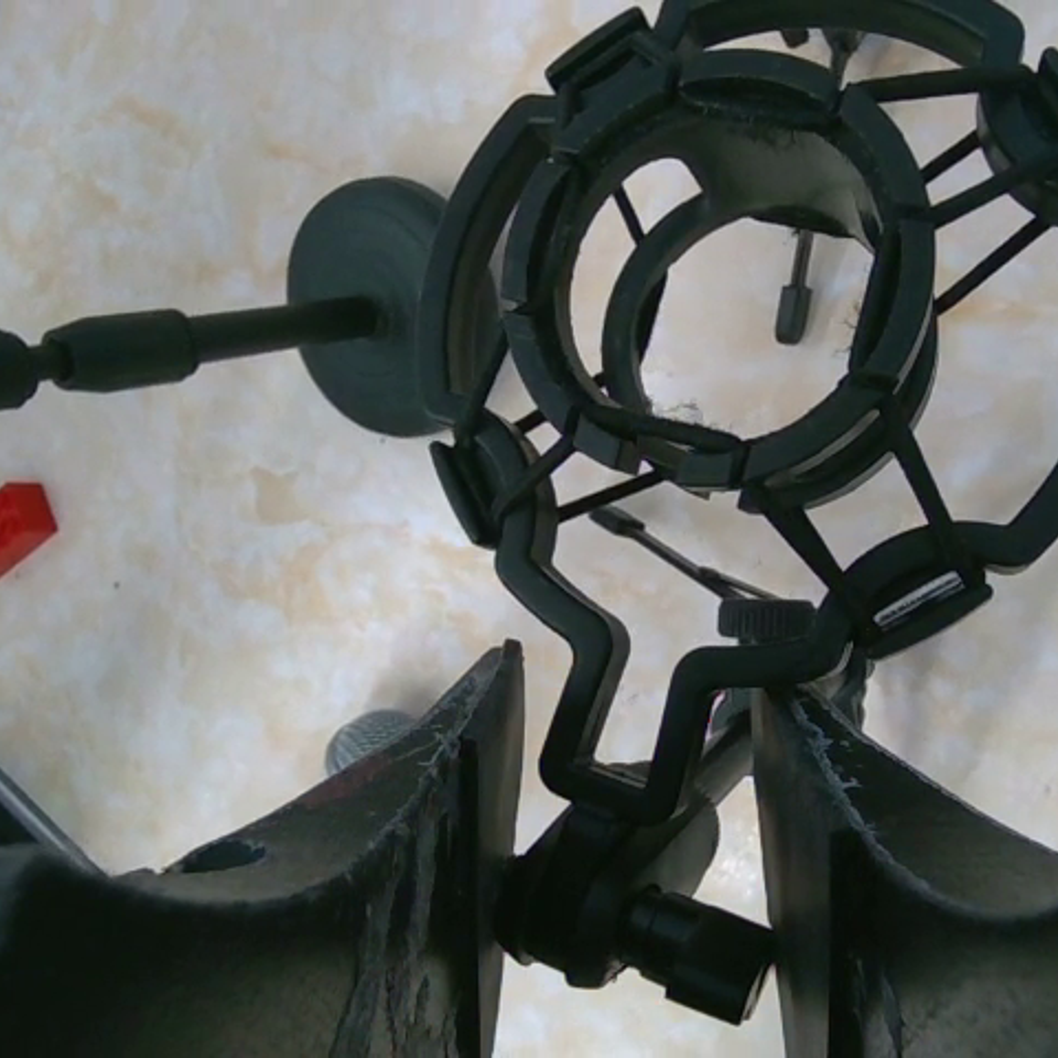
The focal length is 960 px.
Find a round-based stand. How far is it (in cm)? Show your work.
Position in the image: (366, 232)
Edge pixels: (364, 426), (366, 179)
Size in pixels = √((366 - 364)² + (426 - 179)²) = 247 px
Real size ≈ 10.5 cm
Depth = focal length × real size / size in pixels = 960 × 10.5 / 247 = 40.8 cm
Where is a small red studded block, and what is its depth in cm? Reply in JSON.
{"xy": [9, 523], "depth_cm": 51.7}
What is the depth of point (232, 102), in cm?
47.6
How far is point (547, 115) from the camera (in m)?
0.14
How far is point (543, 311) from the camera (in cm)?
13.2
